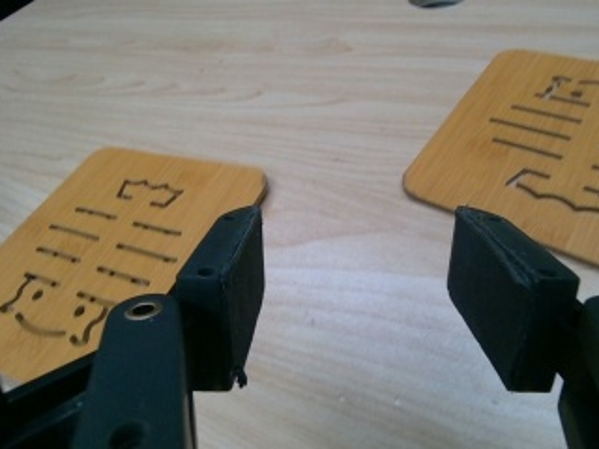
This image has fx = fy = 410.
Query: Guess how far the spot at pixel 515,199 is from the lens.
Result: 18.4 centimeters.
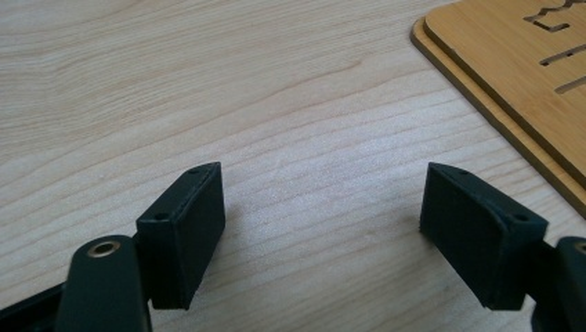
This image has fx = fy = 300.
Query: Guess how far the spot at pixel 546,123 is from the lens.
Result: 11.4 centimeters.
